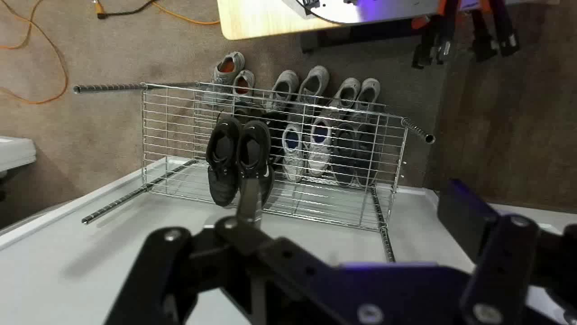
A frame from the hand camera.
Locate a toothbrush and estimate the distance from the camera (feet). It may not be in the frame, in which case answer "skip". skip
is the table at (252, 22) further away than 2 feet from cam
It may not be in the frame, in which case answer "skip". Yes
